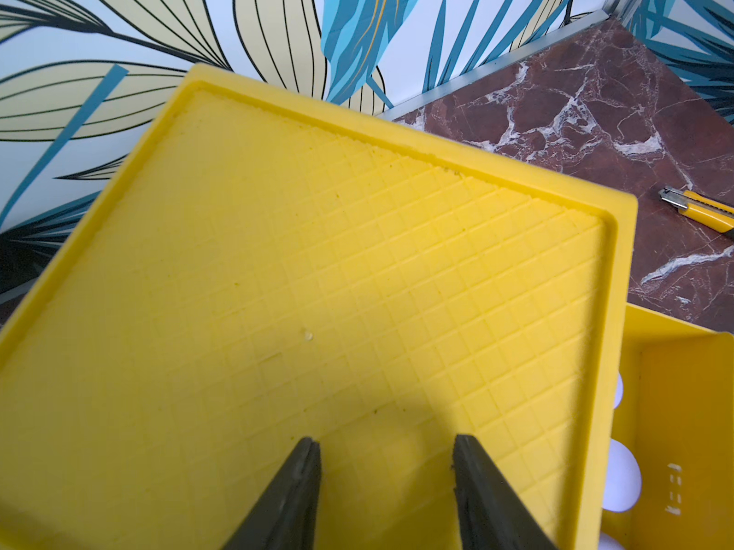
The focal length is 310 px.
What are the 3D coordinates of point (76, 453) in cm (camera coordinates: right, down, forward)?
(-9.8, 5.7, 11.1)

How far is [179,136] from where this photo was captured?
0.146m

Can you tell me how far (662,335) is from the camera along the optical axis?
0.767 feet

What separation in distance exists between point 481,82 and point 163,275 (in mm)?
466

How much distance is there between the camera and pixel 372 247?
4.76 inches

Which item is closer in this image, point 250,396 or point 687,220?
point 250,396

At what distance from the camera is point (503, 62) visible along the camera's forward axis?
449mm

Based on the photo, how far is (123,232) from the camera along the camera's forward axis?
135 millimetres

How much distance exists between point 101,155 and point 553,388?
0.420 m

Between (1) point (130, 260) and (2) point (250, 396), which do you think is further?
(1) point (130, 260)

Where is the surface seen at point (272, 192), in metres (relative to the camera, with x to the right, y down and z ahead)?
(-0.039, -0.033, 0.133)

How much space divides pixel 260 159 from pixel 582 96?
1.572 ft

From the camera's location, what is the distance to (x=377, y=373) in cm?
10.6

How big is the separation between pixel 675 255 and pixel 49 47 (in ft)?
2.018

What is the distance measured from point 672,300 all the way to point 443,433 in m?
0.383

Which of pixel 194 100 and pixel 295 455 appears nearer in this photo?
pixel 295 455

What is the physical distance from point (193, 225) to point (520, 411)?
14.0cm

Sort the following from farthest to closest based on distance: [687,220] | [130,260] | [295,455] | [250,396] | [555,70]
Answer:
[555,70] > [687,220] > [130,260] > [250,396] > [295,455]

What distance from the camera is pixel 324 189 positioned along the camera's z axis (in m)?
0.130

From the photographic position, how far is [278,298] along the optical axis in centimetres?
11.9

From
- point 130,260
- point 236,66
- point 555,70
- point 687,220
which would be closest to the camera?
point 130,260

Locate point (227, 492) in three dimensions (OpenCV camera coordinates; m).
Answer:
(-0.044, 0.065, 0.102)

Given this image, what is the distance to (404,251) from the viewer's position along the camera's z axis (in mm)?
119
